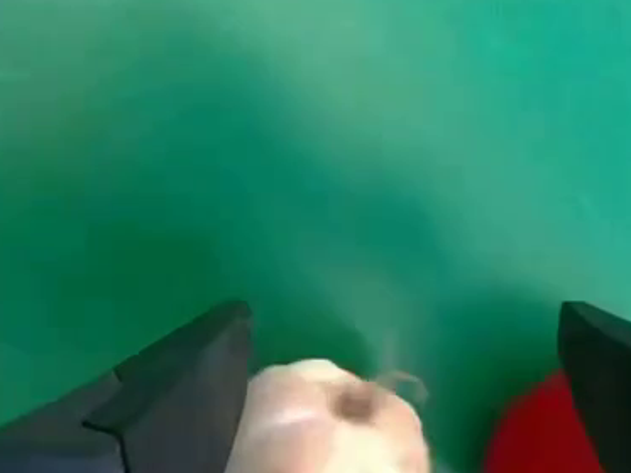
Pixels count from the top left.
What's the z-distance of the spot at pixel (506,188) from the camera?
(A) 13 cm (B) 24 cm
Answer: A
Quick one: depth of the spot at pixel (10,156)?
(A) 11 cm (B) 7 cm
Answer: A
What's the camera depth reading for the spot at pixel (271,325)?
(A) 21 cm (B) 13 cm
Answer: B
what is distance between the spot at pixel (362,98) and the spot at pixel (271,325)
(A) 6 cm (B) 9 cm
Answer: A
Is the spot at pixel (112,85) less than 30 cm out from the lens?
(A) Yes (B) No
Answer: A
